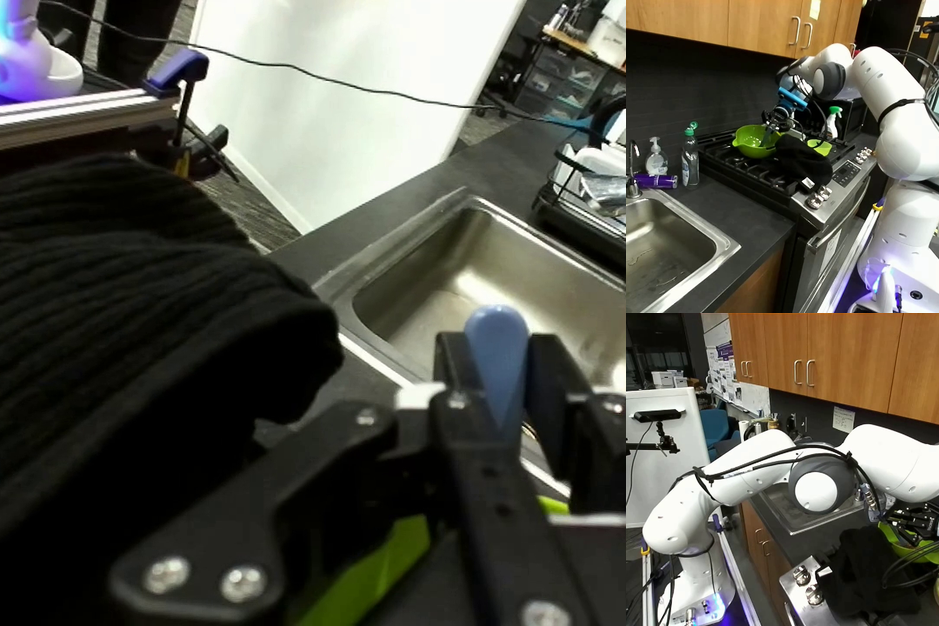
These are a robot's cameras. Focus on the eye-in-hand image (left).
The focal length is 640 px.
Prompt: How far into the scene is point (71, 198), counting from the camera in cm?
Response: 21.7

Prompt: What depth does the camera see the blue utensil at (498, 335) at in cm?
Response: 15.6

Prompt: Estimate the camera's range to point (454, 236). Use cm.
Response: 94.7

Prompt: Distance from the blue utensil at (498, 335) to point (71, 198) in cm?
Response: 14.4

